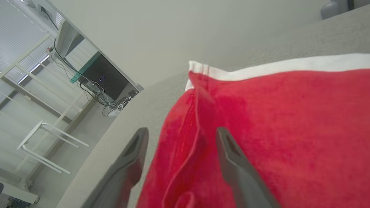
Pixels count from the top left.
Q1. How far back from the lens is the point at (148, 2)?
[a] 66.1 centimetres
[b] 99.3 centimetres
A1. a

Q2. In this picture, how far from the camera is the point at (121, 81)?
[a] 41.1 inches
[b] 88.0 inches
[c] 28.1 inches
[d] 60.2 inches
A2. b

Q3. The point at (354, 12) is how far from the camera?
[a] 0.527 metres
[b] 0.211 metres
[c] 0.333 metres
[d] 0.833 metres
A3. b

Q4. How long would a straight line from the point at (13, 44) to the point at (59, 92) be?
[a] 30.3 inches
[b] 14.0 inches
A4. a

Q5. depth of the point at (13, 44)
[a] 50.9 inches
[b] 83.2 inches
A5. b

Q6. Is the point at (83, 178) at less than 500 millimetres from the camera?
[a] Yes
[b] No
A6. a

